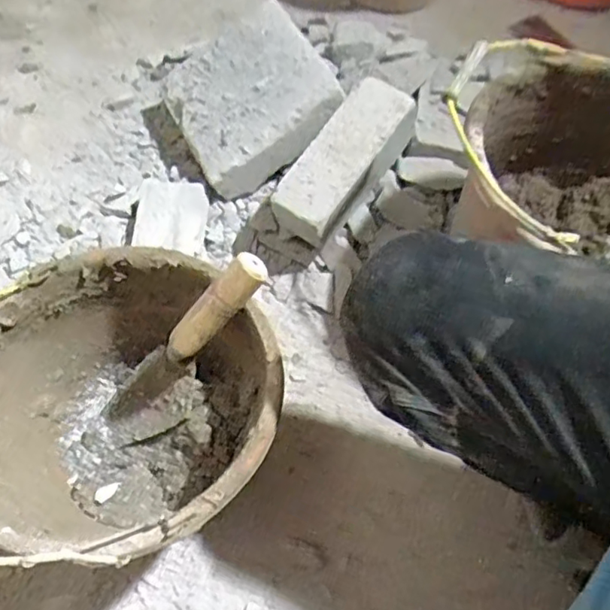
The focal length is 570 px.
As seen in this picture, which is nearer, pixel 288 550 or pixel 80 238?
pixel 288 550

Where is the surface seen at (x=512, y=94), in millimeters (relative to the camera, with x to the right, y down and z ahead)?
(218, -220, 615)

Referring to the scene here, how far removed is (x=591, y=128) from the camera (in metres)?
0.671

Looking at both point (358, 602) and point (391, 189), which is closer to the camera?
point (358, 602)

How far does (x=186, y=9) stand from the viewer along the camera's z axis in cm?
102.1

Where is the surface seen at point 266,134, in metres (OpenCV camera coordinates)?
(-0.047, -0.210, 0.719)

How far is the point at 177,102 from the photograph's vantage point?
2.624ft

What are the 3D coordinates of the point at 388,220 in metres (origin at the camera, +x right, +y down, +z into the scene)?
(0.107, -0.108, 0.740)

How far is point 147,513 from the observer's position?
1.879 feet

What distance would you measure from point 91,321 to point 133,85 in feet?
1.611

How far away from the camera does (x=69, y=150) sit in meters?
0.849

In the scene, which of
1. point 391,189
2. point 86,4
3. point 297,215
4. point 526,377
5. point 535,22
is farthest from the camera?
point 535,22

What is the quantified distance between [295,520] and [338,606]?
0.095 metres

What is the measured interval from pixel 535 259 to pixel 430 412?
0.418 feet

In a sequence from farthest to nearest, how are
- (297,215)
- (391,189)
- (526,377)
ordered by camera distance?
(391,189) → (297,215) → (526,377)

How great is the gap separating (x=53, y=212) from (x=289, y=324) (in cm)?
35.9

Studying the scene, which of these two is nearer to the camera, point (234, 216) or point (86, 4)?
point (234, 216)

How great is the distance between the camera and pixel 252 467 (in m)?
0.455

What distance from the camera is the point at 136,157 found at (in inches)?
32.93

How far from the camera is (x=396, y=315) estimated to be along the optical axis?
386 millimetres

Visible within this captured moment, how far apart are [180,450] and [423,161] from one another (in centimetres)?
47.9

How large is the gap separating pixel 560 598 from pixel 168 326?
49.7 cm

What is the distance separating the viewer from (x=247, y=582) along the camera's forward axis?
581 mm
